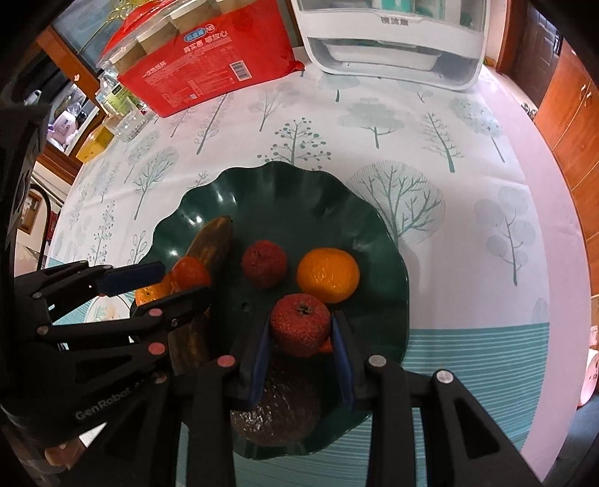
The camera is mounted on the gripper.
Prompt: Say the depth of pixel (x=422, y=212). Give it in millimeters.
Response: It's roughly 170 millimeters from the lens.

Prompt: Say the depth of pixel (x=434, y=141). Give it in millimeters.
Response: It's roughly 188 millimeters from the lens.

Prompt: Say the depth of pixel (x=358, y=207). Give it in millimeters.
Response: It's roughly 158 millimeters from the lens.

Prompt: Say the depth of pixel (x=444, y=185). Give it in millimeters.
Response: It's roughly 173 millimeters from the lens.

Prompt: Say the depth of pixel (x=443, y=132). Give it in millimeters.
Response: It's roughly 189 millimeters from the lens.

Prompt: Say the depth of pixel (x=415, y=177). Give it in millimeters.
Response: It's roughly 181 millimeters from the lens.

